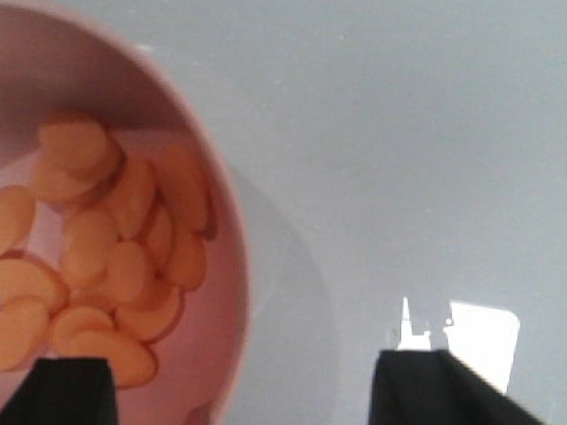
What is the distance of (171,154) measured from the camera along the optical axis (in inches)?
7.37

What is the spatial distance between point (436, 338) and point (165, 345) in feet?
0.271

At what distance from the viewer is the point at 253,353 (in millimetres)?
209

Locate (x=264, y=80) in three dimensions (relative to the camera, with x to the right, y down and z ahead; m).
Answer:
(-0.006, -0.039, 0.197)

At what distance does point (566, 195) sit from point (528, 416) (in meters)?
0.124

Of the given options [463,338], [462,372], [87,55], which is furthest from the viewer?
[463,338]

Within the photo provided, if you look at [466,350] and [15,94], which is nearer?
[15,94]

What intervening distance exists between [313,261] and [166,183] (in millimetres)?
52

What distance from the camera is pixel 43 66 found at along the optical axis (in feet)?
0.565

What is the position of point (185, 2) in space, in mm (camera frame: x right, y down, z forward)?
(-29, -61, 192)

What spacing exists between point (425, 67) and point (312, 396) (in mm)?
106

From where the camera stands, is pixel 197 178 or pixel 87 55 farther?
pixel 197 178

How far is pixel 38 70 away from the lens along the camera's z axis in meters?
0.174

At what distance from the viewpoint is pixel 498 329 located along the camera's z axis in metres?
0.204

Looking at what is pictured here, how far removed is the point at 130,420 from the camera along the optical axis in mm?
185

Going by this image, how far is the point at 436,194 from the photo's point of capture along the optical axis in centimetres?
20.1

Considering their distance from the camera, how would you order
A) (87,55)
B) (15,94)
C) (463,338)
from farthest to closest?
1. (463,338)
2. (15,94)
3. (87,55)

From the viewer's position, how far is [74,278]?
196 millimetres

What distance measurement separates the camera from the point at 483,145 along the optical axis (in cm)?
19.9

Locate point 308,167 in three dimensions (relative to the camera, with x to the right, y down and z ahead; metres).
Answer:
(0.007, -0.014, 0.201)

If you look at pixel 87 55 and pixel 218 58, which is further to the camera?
pixel 218 58

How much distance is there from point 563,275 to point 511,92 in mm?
55

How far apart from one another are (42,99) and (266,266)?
0.274 feet
